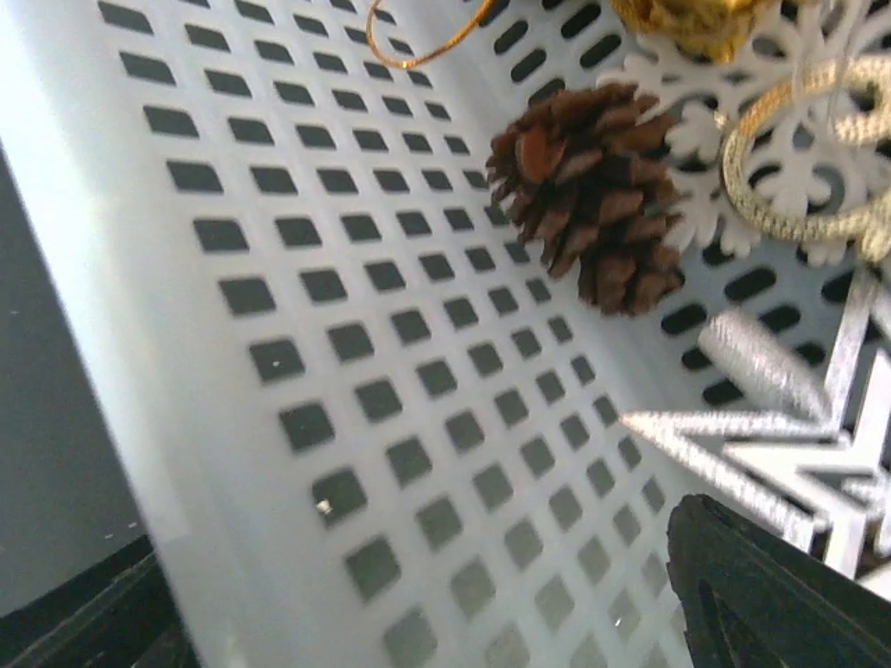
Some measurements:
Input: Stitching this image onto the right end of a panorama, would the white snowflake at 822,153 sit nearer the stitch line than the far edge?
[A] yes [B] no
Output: B
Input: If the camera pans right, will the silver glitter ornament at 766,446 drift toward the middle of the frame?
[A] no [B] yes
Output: B
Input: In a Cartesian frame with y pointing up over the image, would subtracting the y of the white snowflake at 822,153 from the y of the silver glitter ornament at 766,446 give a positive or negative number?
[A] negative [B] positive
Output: A
